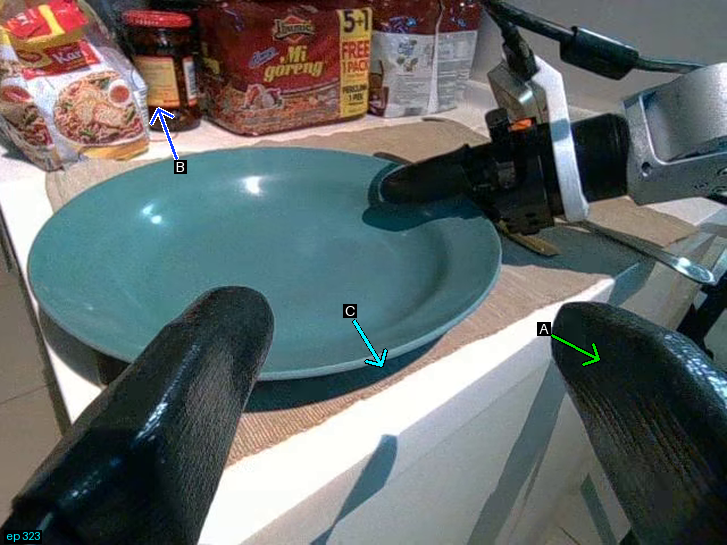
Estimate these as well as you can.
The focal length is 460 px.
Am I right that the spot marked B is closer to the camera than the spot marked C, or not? no
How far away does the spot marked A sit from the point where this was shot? approximately 8.6 cm
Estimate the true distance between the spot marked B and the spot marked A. approximately 48.4 cm
